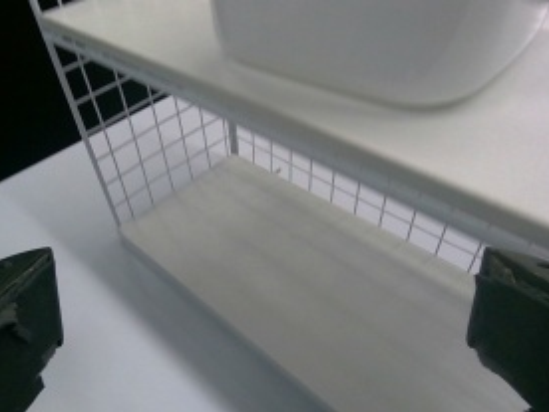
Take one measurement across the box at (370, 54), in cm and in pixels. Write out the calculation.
Actual size ≈ 10.8 cm
Edge pixels: (227, 54), (518, 54)
Apparent size = 518 − 227 = 291 px
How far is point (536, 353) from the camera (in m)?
0.074
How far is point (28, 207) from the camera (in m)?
0.466
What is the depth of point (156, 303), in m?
0.356
